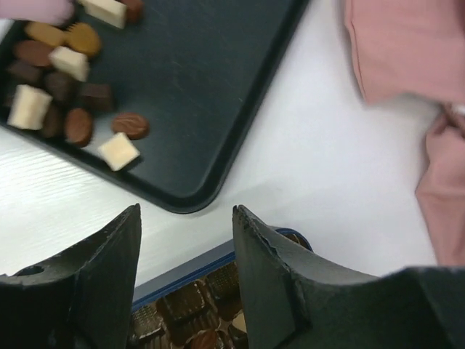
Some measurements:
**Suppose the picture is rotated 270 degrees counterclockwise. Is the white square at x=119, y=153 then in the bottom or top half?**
Top.

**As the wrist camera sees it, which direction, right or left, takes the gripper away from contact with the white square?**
Right.

